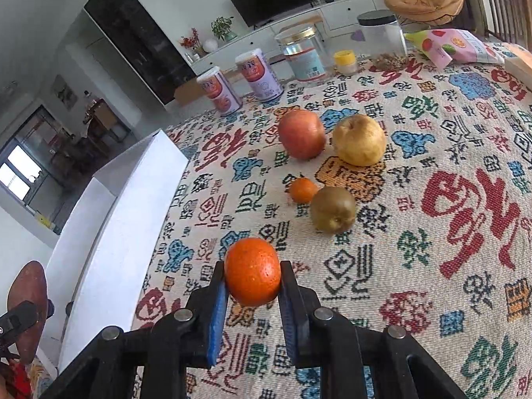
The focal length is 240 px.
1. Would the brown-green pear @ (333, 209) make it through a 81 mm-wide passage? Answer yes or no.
Yes
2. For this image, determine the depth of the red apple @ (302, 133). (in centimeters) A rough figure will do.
About 30 cm.
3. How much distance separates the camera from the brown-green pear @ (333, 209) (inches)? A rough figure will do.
Around 9 in.
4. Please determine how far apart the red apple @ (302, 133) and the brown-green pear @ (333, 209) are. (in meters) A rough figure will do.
Straight line: 0.12 m.
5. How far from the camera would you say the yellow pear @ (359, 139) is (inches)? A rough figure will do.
Roughly 10 in.
